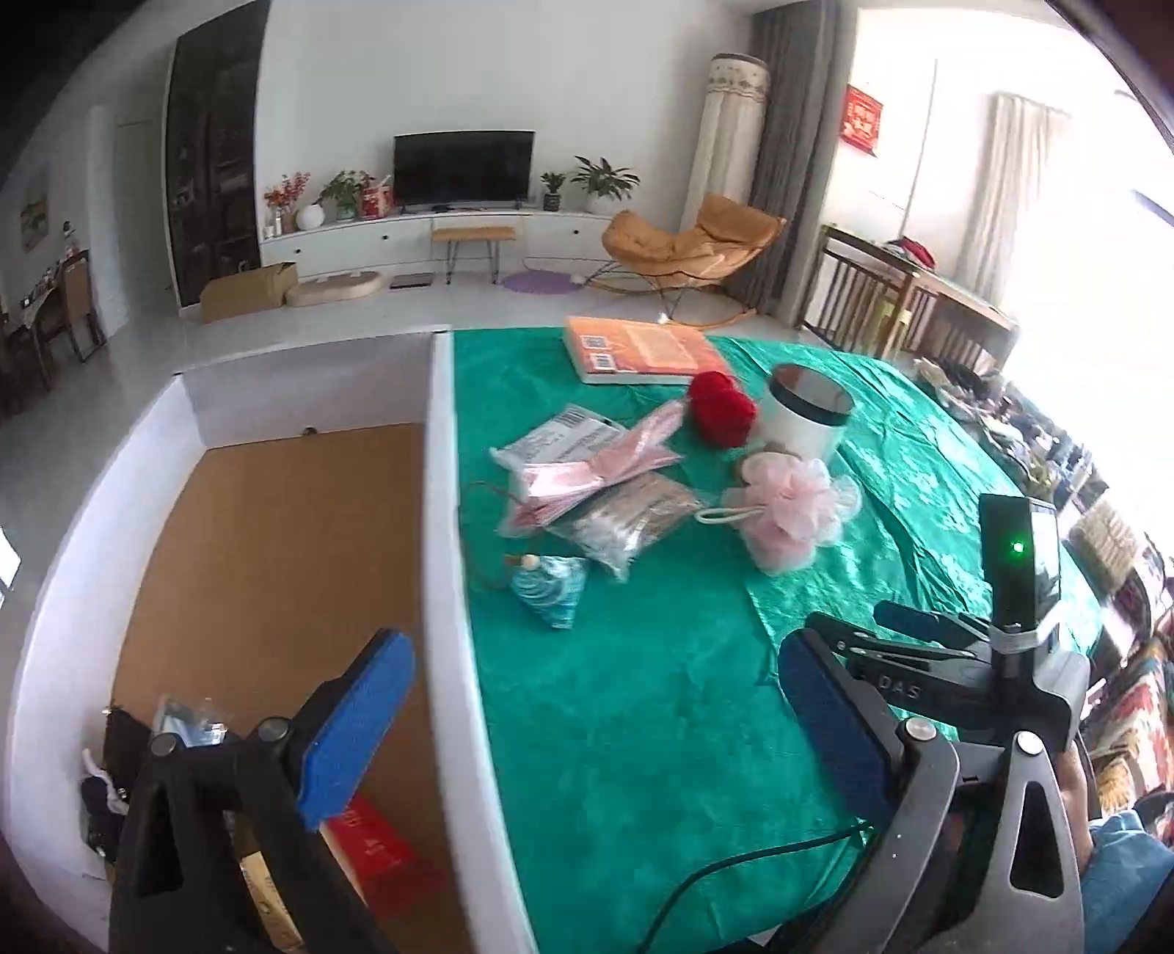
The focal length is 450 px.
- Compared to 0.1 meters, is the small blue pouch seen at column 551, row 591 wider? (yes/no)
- No
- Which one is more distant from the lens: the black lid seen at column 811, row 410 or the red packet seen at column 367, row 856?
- The black lid is further away.
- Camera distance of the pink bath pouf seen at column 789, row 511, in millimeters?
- Maybe 312 millimeters.
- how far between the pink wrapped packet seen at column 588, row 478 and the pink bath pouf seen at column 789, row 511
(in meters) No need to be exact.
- I'd say 0.15 meters.
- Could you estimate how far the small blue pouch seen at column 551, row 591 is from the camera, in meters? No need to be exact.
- That's 0.27 meters.
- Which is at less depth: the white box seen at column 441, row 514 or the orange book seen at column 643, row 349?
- That's the white box.
